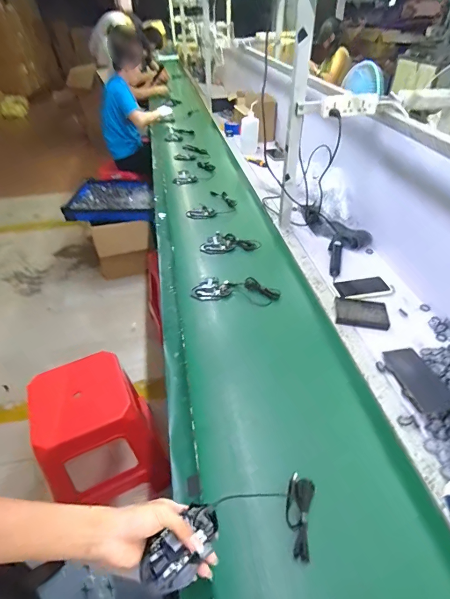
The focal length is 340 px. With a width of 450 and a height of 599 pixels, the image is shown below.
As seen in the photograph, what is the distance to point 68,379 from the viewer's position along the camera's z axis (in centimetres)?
108.4

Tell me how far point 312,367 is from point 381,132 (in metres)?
0.76

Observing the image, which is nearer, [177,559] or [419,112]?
[177,559]

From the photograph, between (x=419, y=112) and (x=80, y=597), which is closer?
(x=80, y=597)

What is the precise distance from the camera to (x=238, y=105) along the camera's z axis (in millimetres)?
2018

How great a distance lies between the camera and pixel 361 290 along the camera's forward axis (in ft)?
3.28

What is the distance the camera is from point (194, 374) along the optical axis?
3.717 ft

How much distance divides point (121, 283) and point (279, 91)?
139.4 cm

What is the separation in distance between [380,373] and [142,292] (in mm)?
1497

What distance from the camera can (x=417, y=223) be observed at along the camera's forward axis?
107.1 centimetres

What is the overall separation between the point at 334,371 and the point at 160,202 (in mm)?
967

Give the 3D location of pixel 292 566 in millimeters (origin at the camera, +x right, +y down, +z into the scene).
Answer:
(178, 710, 921)

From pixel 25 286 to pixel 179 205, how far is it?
1188 mm

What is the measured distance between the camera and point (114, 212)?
1923mm

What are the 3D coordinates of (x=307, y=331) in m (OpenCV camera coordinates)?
(0.279, 0.110, 1.168)

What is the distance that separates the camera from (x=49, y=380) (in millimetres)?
1075

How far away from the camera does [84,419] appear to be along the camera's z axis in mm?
1018

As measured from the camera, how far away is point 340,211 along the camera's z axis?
1.29 meters

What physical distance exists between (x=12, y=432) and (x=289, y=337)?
4.136 ft

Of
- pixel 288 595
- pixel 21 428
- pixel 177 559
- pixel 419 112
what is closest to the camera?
pixel 177 559

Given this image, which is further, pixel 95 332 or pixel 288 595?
pixel 95 332

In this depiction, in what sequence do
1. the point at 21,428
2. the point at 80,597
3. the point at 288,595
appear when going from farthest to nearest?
the point at 21,428 → the point at 288,595 → the point at 80,597

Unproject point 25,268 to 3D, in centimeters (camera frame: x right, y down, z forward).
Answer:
(-122.0, -18.8, 208.9)
